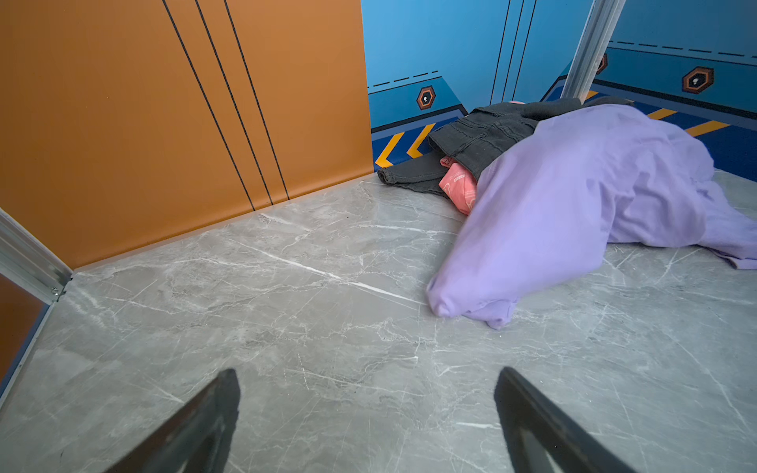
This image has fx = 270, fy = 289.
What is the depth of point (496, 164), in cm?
36.9
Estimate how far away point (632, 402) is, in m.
0.248
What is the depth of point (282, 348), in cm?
31.5
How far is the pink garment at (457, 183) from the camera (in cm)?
43.0
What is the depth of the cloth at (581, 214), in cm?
33.7
